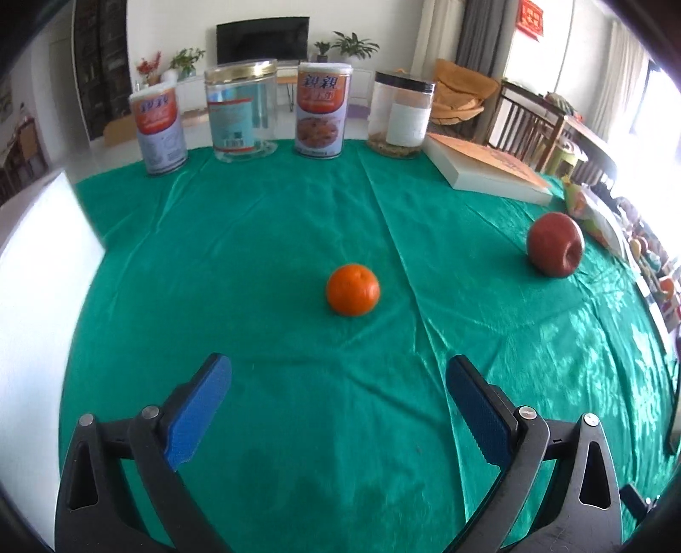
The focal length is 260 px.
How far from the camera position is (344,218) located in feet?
0.76

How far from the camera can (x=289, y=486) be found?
10.4 cm

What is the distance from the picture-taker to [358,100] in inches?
82.41

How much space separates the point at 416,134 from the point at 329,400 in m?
0.33

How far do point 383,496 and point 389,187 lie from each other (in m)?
0.28

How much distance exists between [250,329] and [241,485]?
96mm

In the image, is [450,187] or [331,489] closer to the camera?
[331,489]

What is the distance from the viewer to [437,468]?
0.11 m

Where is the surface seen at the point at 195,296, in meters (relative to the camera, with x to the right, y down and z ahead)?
(-0.101, 0.010, 0.168)

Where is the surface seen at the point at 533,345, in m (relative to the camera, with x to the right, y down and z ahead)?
(0.159, 0.051, 0.165)

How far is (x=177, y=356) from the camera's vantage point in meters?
0.14

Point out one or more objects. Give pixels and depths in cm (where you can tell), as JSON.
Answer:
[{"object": "small round orange mandarin", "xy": [353, 289], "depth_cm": 15.7}, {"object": "green patterned tablecloth", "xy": [298, 221], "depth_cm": 22.4}, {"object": "black-lidded jar", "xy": [401, 114], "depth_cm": 27.9}, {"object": "clear gold-lidded jar", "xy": [240, 111]}, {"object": "flat white box", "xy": [490, 175], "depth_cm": 28.6}]

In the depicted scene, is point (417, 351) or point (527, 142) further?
point (527, 142)

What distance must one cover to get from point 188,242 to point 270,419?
6.30 inches

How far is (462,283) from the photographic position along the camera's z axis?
19.8 cm

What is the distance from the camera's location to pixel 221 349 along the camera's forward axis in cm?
14.8

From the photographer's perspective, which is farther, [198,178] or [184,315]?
[198,178]

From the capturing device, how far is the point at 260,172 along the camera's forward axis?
275 millimetres
